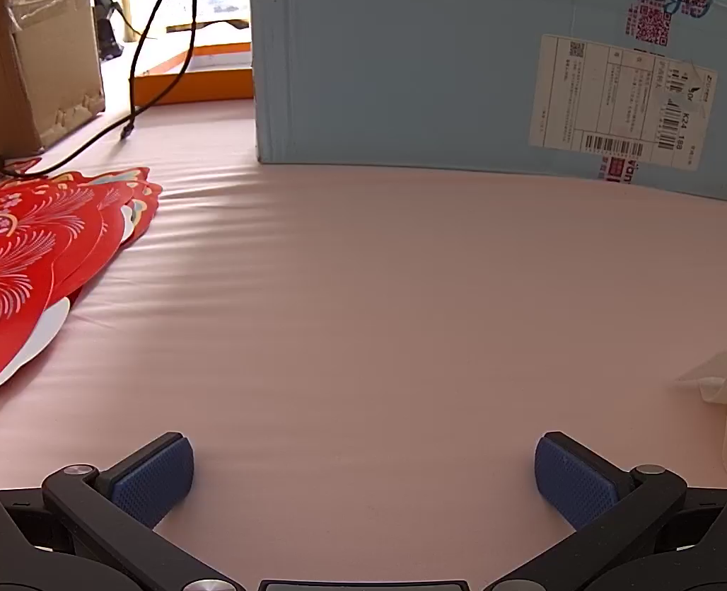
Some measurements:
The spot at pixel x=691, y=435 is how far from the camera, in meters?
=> 0.155m.
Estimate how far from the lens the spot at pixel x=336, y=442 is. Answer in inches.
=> 6.3in.
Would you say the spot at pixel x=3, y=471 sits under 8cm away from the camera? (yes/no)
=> No.
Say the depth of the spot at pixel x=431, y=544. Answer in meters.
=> 0.129m.
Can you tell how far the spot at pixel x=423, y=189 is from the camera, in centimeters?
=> 30.7cm.
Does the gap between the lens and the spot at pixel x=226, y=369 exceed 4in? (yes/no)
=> Yes.
